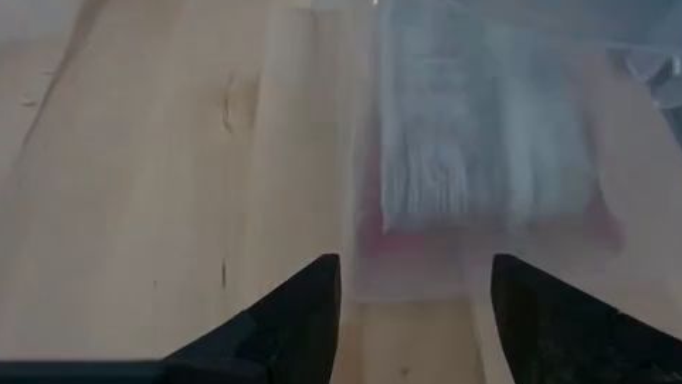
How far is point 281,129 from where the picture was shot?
0.734ft

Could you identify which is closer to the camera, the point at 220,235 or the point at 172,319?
the point at 172,319

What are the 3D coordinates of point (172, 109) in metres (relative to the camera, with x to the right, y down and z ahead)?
(-0.078, -0.038, 0.223)

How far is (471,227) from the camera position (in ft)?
0.67

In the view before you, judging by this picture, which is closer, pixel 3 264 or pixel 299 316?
pixel 299 316

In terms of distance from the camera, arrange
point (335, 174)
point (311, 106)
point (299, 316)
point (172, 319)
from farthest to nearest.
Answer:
point (311, 106) → point (335, 174) → point (172, 319) → point (299, 316)

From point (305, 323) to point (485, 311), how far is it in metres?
0.13

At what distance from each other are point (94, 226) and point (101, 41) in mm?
109

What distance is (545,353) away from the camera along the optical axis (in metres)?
0.08

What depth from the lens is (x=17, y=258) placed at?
6.88 inches

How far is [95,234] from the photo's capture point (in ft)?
0.60

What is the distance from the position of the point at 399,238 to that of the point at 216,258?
0.246 ft

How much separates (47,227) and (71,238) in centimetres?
1.1

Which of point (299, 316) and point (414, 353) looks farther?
point (414, 353)

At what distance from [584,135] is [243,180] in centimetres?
18.5

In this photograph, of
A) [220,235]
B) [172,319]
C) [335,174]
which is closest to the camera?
[172,319]

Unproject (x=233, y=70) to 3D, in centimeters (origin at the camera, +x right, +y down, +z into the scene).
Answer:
(-5.5, -6.3, 24.3)

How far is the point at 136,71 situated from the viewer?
0.767 ft

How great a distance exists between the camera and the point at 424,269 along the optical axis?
0.19 metres

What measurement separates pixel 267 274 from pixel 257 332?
0.12 metres

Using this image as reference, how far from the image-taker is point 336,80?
24.7 cm

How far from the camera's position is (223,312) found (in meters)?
0.17

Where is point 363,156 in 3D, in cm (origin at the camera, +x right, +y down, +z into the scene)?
(1.1, -1.7, 21.9)
